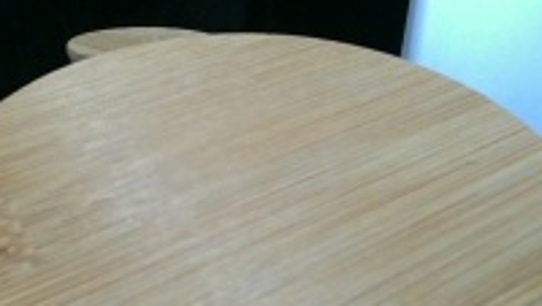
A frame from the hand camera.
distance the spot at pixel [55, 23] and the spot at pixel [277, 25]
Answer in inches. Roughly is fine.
Best guess: 23 inches.
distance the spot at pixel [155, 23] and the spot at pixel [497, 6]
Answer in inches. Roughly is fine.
Best guess: 36 inches.
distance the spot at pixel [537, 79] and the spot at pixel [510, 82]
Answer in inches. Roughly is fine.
Best guess: 3 inches.
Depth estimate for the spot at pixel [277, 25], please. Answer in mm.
I'd say 1588 millimeters.
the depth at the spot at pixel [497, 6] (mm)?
Roughly 1738 millimeters.
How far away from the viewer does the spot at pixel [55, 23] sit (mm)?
Depth: 1276 millimeters.
